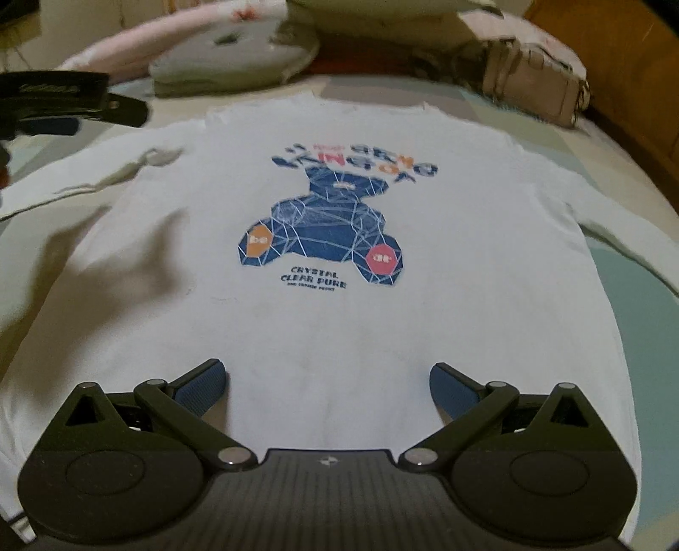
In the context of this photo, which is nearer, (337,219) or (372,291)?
(372,291)

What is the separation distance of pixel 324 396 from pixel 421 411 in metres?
0.045

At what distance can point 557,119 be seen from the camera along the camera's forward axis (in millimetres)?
430

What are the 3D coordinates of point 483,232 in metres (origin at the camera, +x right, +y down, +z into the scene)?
(0.113, -0.044, 0.209)

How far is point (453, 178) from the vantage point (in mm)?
253

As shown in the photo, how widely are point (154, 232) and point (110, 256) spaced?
39 mm

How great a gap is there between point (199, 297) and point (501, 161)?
1.046 feet

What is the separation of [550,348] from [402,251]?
110 millimetres

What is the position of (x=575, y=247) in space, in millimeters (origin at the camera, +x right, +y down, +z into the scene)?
(199, -36, 196)

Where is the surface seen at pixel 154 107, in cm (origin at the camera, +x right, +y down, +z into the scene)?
(-30.7, -32.6, 42.9)

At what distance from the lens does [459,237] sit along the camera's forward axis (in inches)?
8.01

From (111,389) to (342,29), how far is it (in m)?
0.749

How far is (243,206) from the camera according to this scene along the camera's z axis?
22.4 centimetres

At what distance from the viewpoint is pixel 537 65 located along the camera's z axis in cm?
39.0

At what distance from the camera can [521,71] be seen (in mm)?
417

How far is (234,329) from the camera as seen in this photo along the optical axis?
158 mm

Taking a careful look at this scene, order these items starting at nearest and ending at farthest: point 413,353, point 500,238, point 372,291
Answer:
point 413,353
point 372,291
point 500,238

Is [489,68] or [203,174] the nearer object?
[203,174]

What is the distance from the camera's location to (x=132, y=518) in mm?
34

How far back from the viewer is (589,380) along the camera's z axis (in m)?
0.133

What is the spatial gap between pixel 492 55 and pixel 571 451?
0.688m

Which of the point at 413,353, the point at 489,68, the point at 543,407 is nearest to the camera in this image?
the point at 543,407

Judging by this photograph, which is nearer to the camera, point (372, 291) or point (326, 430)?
point (326, 430)
